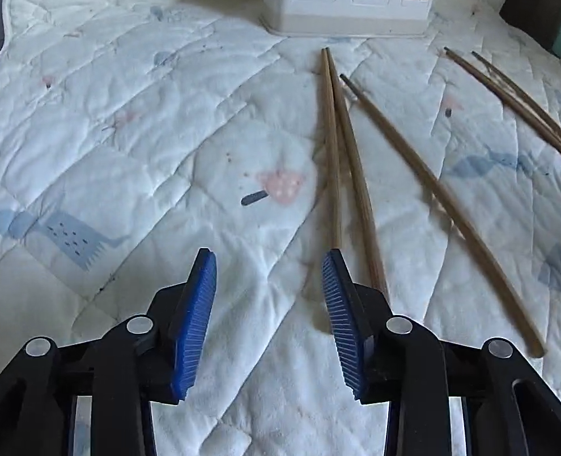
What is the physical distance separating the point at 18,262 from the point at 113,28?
0.887 feet

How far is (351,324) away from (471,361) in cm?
3.3

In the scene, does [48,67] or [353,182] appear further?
[48,67]

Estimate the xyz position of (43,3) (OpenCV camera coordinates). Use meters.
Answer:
(-0.281, -0.250, 0.275)

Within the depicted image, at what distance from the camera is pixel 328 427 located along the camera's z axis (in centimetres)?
11.8

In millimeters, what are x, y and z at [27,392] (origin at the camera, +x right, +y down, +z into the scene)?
(-51, 37, 53)

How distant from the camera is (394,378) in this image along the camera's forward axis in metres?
0.07

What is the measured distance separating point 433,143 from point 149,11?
0.33 metres

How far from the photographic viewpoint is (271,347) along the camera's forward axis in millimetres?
136

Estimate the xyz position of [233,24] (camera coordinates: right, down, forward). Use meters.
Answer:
(-0.046, -0.200, 0.302)

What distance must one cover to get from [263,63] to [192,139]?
10.8 centimetres

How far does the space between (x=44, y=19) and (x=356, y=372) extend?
45.2 centimetres

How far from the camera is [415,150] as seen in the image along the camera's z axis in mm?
214

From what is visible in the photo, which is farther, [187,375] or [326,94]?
[326,94]

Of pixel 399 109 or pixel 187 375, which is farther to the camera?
pixel 399 109

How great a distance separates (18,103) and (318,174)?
23.8 centimetres

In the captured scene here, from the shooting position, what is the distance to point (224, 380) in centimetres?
12.6

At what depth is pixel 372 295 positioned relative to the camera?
0.315ft

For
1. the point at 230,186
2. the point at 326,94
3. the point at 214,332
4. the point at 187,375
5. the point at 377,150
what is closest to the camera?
the point at 187,375

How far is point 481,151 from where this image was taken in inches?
8.72

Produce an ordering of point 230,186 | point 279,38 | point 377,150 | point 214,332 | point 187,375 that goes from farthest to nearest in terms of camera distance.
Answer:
point 279,38 > point 377,150 > point 230,186 > point 214,332 > point 187,375

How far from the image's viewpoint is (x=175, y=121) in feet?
0.68

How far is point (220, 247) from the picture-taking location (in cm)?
16.0
